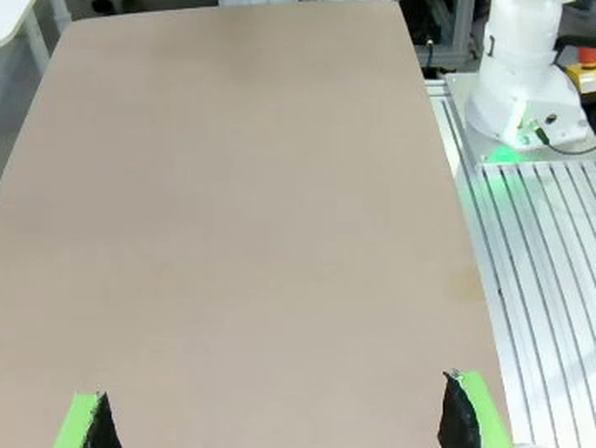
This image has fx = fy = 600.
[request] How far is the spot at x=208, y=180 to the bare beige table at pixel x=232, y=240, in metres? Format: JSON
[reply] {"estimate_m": 0.10}
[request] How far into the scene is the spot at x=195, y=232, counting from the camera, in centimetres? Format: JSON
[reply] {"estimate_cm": 70}
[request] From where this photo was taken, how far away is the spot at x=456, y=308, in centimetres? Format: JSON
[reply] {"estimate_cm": 62}
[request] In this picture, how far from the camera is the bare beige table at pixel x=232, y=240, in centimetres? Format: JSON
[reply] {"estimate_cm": 69}
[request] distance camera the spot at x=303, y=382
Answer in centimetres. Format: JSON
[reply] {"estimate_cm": 57}
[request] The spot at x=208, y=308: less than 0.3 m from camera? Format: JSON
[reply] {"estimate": false}
